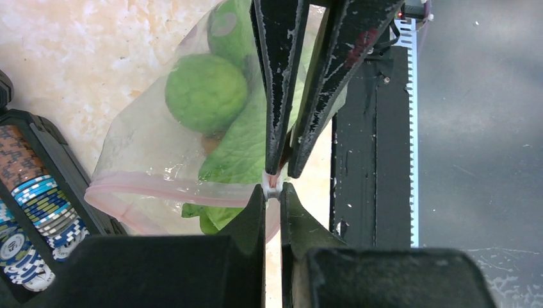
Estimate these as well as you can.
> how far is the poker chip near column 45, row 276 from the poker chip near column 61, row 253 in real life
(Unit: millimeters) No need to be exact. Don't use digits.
thirty-five millimetres
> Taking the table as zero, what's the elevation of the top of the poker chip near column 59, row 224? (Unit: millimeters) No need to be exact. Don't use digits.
sixty-six millimetres
